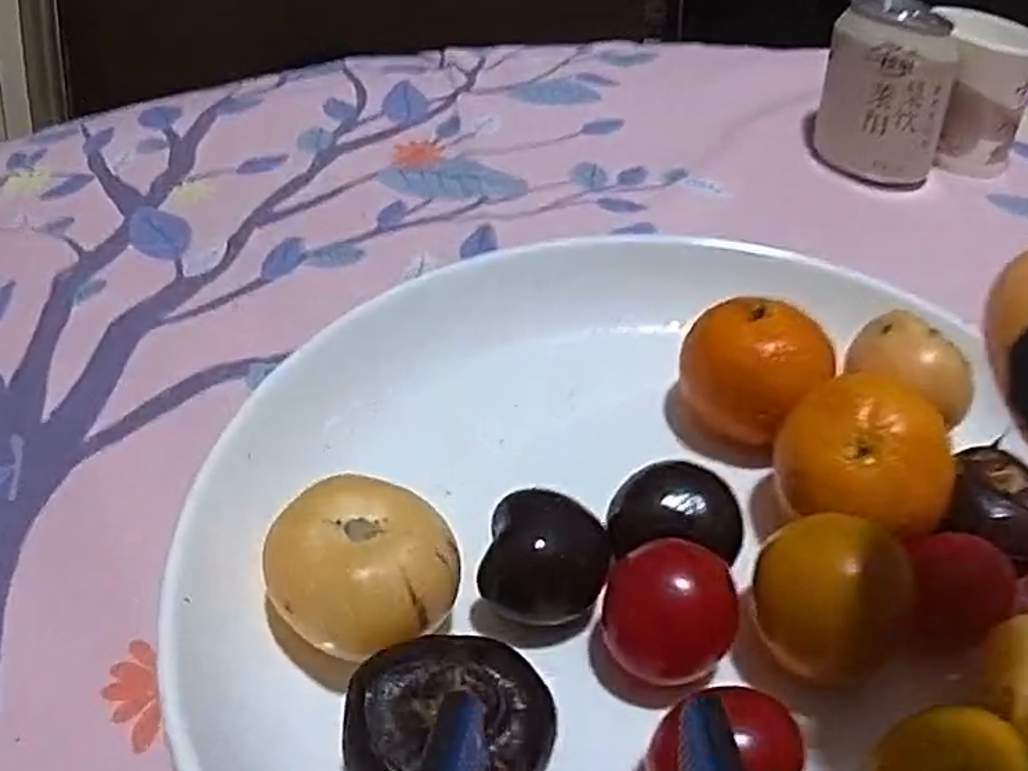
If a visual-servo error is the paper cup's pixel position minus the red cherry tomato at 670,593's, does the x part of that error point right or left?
right
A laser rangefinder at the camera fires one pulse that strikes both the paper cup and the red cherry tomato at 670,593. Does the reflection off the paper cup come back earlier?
no
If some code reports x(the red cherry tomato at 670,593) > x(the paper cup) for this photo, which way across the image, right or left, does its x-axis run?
left
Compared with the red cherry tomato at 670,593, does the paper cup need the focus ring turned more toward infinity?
yes
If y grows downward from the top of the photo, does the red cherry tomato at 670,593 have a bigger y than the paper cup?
yes
